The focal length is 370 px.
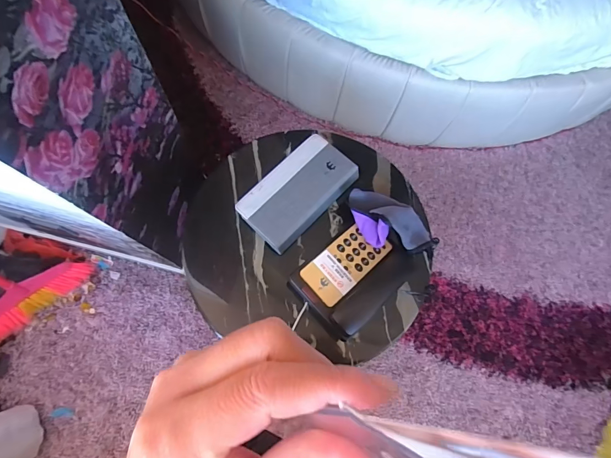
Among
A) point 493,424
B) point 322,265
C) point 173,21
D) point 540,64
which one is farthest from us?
point 173,21

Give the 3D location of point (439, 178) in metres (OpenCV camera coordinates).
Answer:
(0.495, -0.188, 1.349)

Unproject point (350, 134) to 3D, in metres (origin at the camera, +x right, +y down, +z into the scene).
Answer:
(0.166, -0.349, 1.342)

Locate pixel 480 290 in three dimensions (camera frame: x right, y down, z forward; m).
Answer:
(0.594, 0.208, 1.241)

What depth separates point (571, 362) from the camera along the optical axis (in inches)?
45.83

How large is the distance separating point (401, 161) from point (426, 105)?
262 mm

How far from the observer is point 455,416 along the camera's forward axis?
111.6cm

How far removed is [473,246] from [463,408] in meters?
0.525

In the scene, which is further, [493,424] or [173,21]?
[173,21]

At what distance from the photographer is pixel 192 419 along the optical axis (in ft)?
0.377

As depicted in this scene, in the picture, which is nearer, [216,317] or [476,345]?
[216,317]

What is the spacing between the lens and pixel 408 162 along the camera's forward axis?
1.356m

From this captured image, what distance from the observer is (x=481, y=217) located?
51.19 inches

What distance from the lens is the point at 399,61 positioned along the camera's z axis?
41.16 inches

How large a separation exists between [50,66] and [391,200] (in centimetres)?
56.3

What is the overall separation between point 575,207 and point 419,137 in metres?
0.650

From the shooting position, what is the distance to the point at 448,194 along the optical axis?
4.372 ft

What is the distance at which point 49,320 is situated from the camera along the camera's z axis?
3.686 feet

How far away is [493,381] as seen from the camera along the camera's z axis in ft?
3.818

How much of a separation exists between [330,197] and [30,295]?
0.952 metres

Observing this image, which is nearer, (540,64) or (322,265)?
(322,265)

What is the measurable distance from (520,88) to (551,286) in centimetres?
67.2

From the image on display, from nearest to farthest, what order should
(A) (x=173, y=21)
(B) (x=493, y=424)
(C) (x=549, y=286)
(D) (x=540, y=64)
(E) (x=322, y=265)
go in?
(E) (x=322, y=265) → (D) (x=540, y=64) → (B) (x=493, y=424) → (C) (x=549, y=286) → (A) (x=173, y=21)
